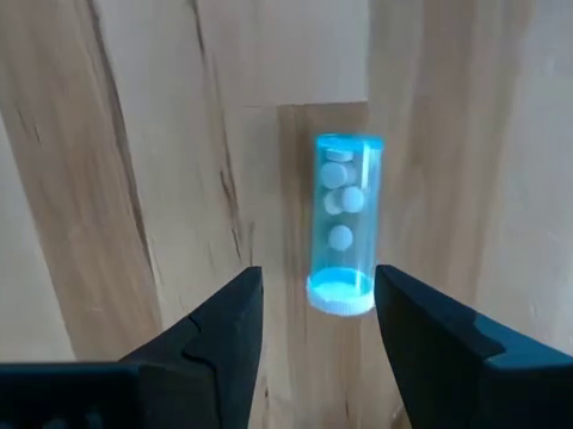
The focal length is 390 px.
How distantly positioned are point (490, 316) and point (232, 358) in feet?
0.481

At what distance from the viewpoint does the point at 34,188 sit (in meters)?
0.149

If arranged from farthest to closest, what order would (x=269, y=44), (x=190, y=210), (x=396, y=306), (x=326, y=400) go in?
(x=326, y=400) > (x=190, y=210) > (x=269, y=44) > (x=396, y=306)

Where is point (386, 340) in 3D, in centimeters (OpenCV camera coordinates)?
(2.5, 3.2, 9.7)

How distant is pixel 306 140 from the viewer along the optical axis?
143 mm

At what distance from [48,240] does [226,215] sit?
2.92 inches

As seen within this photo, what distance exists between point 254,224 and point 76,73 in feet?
0.273

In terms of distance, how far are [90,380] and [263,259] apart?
12.6 cm

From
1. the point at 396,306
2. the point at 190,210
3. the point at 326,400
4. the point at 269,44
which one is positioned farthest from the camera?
the point at 326,400

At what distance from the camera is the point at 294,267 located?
0.162 metres

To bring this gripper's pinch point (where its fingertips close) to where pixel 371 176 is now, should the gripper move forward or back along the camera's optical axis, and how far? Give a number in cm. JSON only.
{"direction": "forward", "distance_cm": 2.8}

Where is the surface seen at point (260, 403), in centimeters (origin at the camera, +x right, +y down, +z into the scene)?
(-1.3, 9.3, 19.0)

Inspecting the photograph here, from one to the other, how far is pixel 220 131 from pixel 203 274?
6.1 centimetres

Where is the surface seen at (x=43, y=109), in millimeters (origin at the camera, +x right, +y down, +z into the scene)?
(-87, -38, 139)

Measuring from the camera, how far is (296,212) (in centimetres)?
15.4

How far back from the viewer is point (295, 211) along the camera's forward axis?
0.153 meters

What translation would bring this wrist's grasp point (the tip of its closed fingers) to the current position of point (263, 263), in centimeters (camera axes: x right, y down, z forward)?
(-2.1, 0.2, 5.3)

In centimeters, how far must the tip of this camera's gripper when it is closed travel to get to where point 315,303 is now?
3.9

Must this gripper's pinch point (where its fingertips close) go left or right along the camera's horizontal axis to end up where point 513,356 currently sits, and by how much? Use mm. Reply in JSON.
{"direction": "right", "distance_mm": 24}

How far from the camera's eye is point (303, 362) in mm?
181

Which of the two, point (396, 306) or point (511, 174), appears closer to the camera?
point (396, 306)

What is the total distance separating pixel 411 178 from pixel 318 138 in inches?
1.56

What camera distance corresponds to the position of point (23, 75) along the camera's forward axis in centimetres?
13.4

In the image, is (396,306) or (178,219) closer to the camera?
(396,306)

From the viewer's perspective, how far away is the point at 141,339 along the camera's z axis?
0.175 meters

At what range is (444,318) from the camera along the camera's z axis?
0.073 m

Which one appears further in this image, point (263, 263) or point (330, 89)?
point (263, 263)
